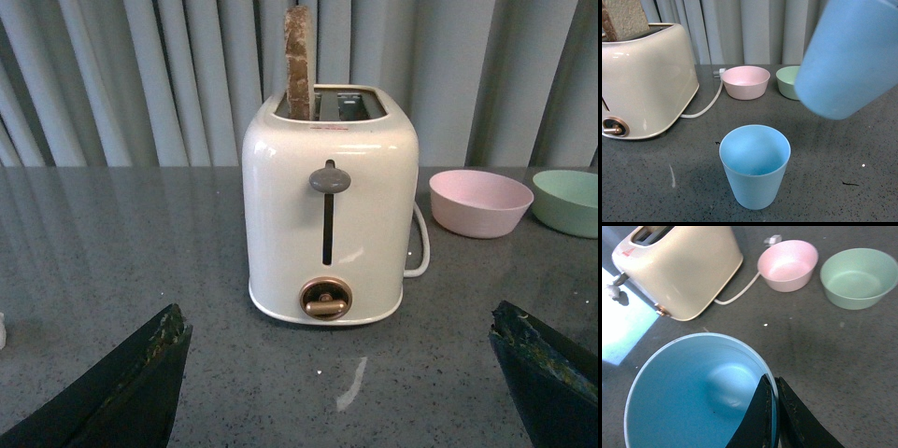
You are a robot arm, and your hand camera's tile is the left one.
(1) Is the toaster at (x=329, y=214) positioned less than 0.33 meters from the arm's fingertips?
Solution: Yes.
